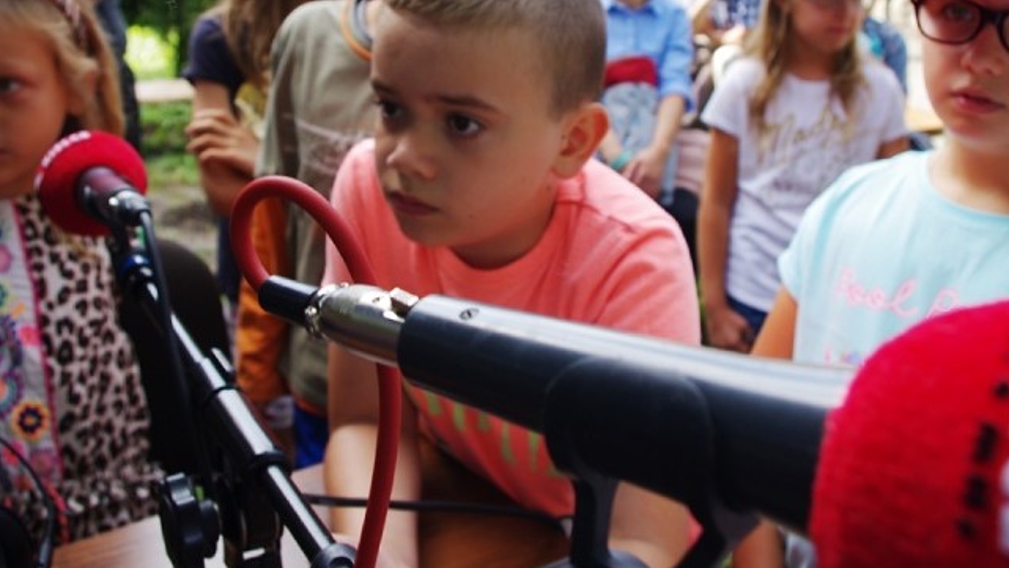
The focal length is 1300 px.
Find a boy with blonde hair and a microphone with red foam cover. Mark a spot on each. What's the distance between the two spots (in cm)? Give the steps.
Boy with blonde hair: pixel (331, 66), depth ≈ 142.3 cm
Microphone with red foam cover: pixel (92, 183), depth ≈ 92.3 cm
Offset across the image ≈ 16.2 cm
Depth offset = 142.3 - 92.3 = 50.0 cm
Straight-line distance = √(offset across the image² + depth offset²) = √(16.2² + 50.0²) = 52.6 cm
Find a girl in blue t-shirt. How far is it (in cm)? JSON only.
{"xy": [244, 32], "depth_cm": 169.0}
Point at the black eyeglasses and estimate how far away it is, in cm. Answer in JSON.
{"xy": [1008, 24], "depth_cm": 110.4}
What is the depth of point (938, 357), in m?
0.544
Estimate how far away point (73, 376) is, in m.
1.344
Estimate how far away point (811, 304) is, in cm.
124.2
